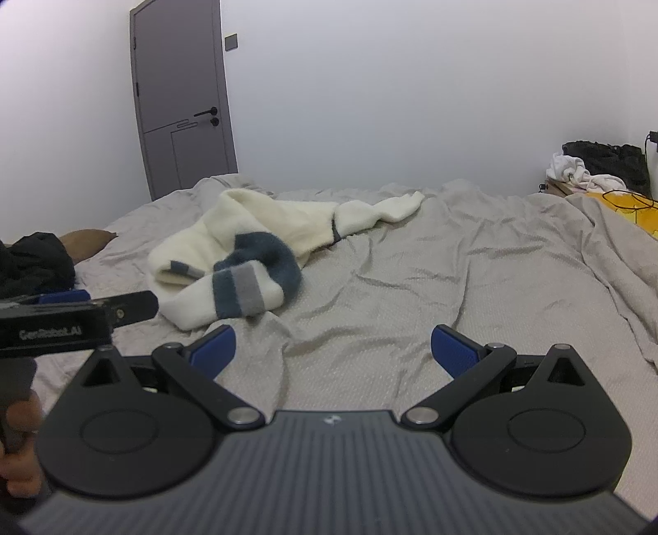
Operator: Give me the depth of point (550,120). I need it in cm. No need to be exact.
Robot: 94
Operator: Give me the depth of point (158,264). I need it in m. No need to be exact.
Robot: 0.43
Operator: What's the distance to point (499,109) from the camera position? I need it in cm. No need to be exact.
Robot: 102
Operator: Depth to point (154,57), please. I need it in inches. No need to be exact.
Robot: 60
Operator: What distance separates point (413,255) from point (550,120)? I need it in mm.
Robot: 1015
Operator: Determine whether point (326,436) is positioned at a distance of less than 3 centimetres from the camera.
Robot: No
